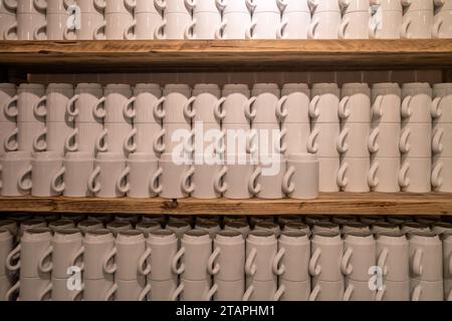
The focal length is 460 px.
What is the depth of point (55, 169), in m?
1.094
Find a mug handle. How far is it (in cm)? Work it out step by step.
Position in the image: (212, 262)
Edges: (211, 274), (217, 247)
Size in the image = √((217 - 211)² + (274 - 247)²) = 28 px
Physical size ≈ 6.5 cm
Depth = focal length × physical size / size in the image = 460 × 6.5 / 28 = 106.8 cm
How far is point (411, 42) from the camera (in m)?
1.034
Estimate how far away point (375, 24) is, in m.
1.091
